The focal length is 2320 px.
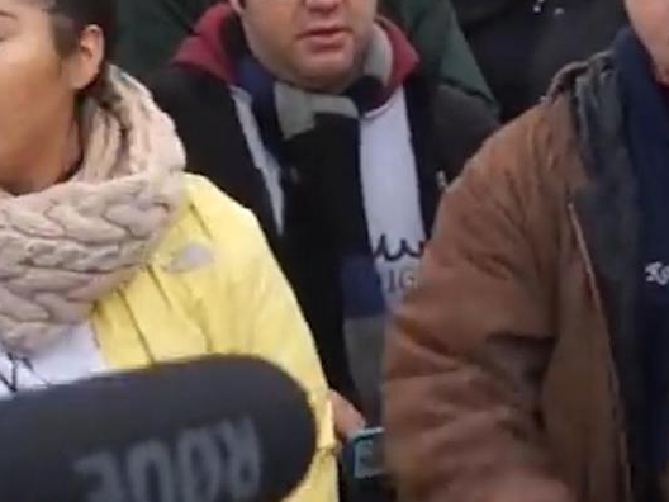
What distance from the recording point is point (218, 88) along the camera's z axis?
3.43 meters

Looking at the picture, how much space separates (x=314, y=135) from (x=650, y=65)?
97cm

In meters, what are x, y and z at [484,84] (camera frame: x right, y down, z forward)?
(0.28, -0.31, 4.26)

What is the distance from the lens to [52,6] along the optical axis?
9.21 feet

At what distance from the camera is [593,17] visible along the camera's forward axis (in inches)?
172

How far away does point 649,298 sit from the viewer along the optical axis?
242 cm

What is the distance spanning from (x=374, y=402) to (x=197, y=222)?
70cm

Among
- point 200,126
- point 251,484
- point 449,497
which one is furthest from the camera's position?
point 200,126

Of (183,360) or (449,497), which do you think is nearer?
(183,360)

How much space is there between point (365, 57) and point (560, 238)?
1.13 metres

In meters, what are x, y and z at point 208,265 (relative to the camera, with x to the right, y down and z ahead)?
(-0.15, 0.02, 2.70)

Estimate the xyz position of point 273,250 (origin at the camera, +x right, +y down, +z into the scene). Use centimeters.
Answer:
(-9, 0, 337)

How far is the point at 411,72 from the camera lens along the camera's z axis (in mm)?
3530

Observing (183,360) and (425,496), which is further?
(425,496)

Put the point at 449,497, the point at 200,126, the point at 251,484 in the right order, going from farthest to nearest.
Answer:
the point at 200,126 → the point at 449,497 → the point at 251,484

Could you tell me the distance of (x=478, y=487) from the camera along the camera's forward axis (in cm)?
238

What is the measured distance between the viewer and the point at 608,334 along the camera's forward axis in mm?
2423

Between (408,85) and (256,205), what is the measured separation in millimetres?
337

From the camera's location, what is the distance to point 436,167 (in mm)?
3466

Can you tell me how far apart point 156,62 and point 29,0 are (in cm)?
130

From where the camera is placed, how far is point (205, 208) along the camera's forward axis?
2.76m

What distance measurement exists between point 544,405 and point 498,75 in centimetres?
213

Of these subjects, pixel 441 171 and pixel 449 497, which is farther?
pixel 441 171
